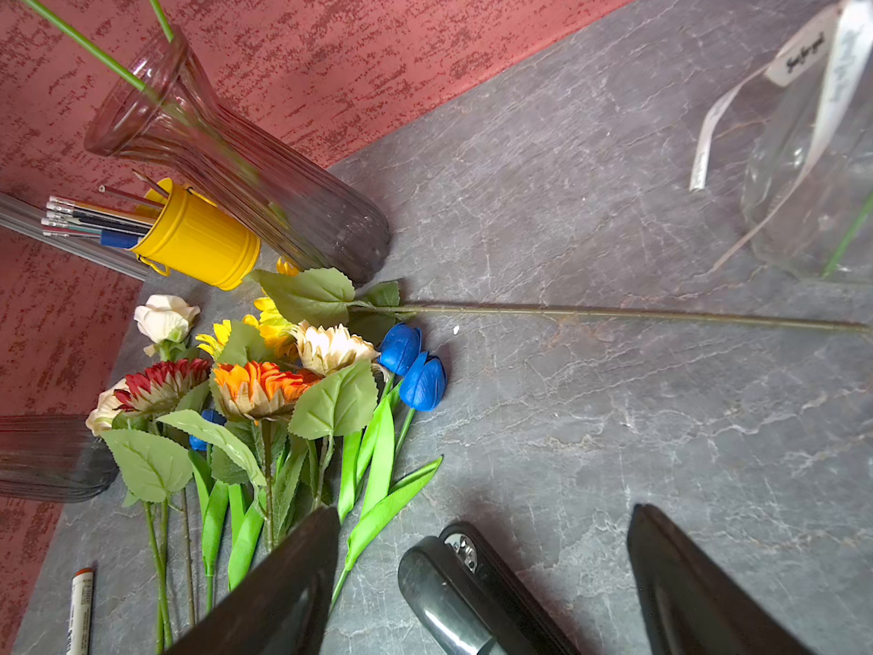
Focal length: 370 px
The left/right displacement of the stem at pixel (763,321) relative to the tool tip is 6.8 inches to the right.
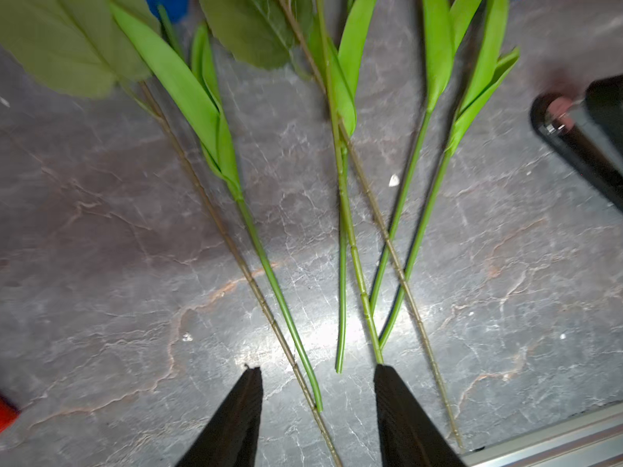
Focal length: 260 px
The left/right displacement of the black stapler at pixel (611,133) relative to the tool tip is 8.6 inches to the right.
